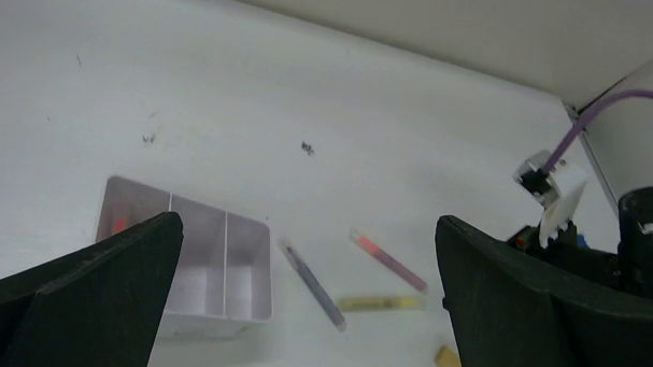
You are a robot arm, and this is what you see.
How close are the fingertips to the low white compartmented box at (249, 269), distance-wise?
Approx. 0.312 meters.
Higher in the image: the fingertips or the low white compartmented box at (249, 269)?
The fingertips.
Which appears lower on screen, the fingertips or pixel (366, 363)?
Pixel (366, 363).
